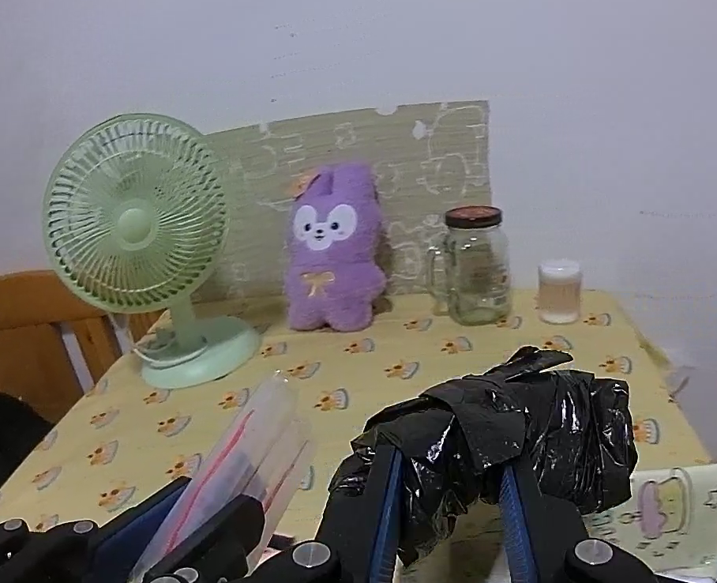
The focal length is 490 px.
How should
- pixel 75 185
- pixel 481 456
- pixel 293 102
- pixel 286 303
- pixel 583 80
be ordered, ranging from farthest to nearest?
pixel 286 303, pixel 293 102, pixel 583 80, pixel 75 185, pixel 481 456

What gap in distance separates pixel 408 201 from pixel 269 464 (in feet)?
1.869

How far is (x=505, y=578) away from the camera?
0.187 m

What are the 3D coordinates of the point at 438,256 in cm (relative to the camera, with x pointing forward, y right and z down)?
(70.9, 11.7, -5.2)

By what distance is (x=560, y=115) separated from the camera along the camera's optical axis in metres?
0.603

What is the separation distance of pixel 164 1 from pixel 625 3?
2.240 feet

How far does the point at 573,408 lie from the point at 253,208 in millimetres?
667

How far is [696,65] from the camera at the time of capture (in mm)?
525

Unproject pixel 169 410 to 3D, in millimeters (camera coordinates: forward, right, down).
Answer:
(522, -223, 130)

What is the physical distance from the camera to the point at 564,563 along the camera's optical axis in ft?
0.224

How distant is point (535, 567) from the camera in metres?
0.069

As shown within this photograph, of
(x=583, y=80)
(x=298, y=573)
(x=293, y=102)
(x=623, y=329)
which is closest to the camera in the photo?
(x=298, y=573)

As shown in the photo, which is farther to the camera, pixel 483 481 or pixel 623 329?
pixel 623 329

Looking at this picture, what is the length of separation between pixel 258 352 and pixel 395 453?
534 mm

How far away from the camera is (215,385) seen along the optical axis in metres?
0.562

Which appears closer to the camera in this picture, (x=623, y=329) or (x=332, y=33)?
(x=623, y=329)

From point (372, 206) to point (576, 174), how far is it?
0.291 meters

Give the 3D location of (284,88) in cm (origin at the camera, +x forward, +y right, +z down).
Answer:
(66.1, -11.6, -29.2)

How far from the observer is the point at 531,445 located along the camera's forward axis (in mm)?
114

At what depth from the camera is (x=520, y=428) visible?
4.27 inches

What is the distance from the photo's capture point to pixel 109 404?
55.4 centimetres

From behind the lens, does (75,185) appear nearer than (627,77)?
Yes

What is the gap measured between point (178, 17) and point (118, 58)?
128 millimetres
